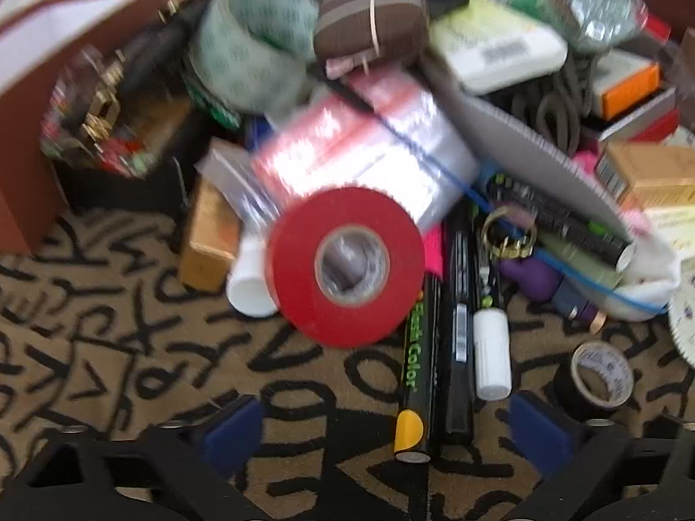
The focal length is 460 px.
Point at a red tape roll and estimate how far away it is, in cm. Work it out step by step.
Pixel: (364, 313)
Edges: (345, 187), (345, 347)
Apparent size = 347 - 187 = 160 px
Physical size ~ 7.3 cm
Distance = focal length * physical size / apparent size = 460 * 7.3 / 160 = 21.0 cm
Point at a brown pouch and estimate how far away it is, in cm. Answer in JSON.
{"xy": [344, 34], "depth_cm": 20.2}
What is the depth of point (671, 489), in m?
0.06
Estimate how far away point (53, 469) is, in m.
0.07
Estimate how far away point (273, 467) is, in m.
0.18
